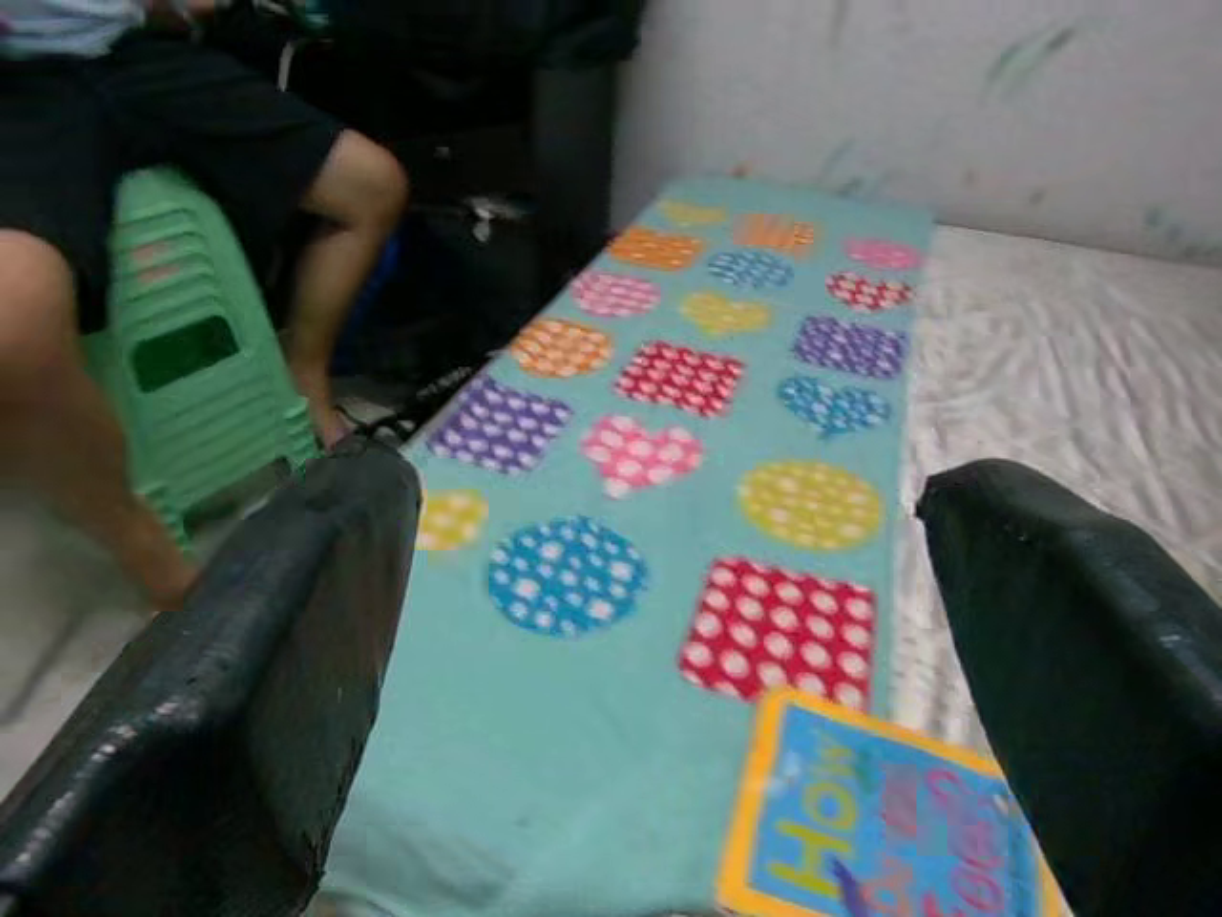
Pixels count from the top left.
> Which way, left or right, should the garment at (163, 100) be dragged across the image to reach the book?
Right.
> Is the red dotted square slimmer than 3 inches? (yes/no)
No.
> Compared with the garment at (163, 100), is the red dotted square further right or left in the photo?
Right.
